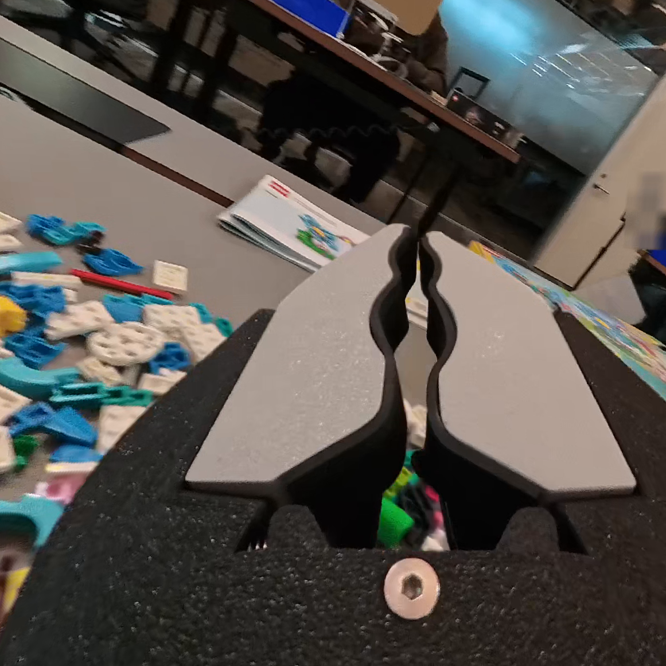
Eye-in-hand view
The camera sees the spot at pixel column 629, row 107 at a depth of 3159 mm.
From the camera's viewpoint, the closer of the spot at pixel column 626, row 448 and the spot at pixel column 390, row 25 is the spot at pixel column 626, row 448.
Between the spot at pixel column 33, row 327 and the spot at pixel column 354, row 196, the distance is 2167 mm.
Between the spot at pixel column 390, row 25 and the spot at pixel column 610, row 607, the distance is 1702 mm.
The spot at pixel column 354, row 196 sits 2261 mm from the camera.
